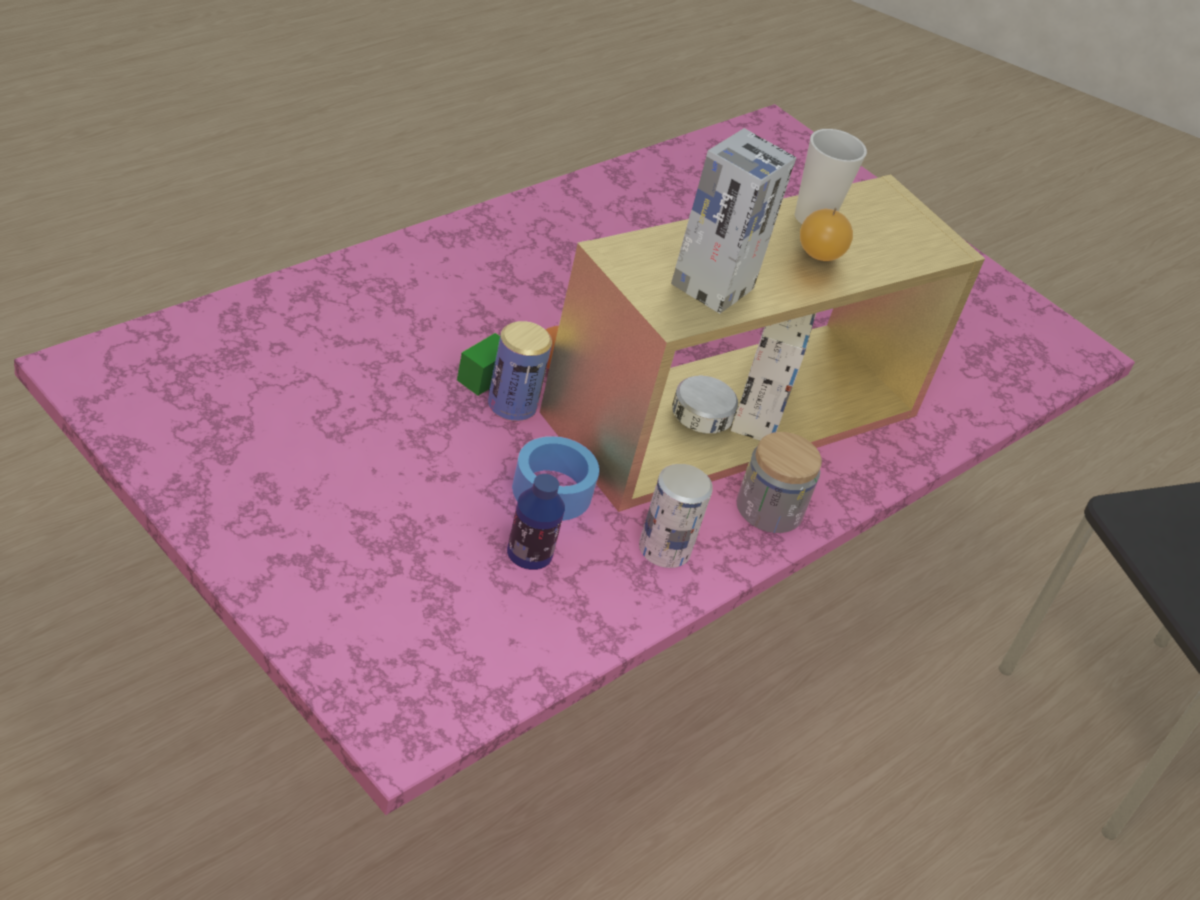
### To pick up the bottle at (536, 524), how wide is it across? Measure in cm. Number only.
5

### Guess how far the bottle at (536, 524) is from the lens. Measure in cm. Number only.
189

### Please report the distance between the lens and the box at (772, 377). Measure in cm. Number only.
210

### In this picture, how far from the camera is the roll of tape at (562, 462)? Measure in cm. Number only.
206

